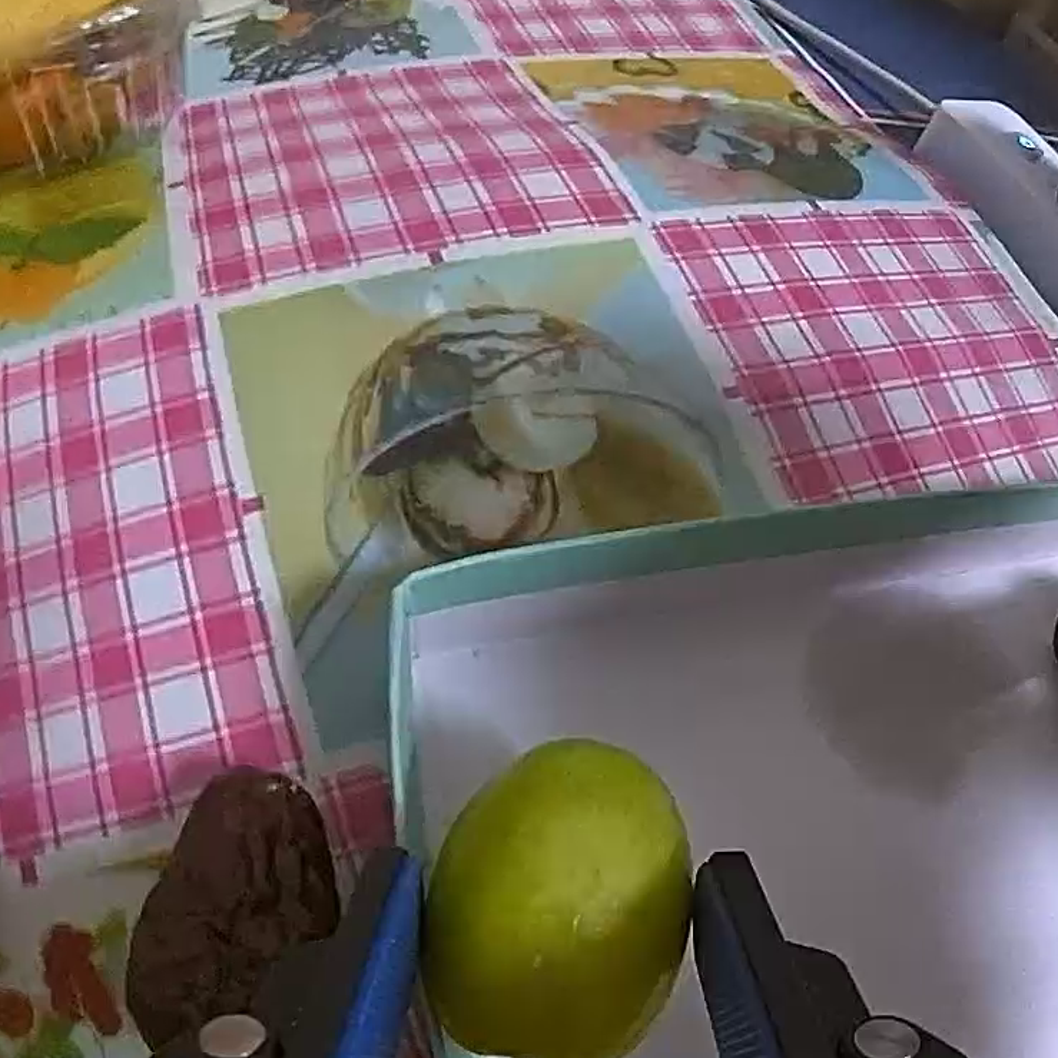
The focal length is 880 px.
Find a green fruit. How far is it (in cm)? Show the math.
Position in the image: (560, 888)
Opposite edges: (433, 873), (688, 931)
Size in the image = √((688 - 433)² + (931 - 873)²) = 262 px
True size ≈ 3.4 cm
Depth = focal length × true size / size in the image = 880 × 3.4 / 262 = 11.4 cm
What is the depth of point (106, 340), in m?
0.19
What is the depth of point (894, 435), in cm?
21.0
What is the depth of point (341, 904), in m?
0.15
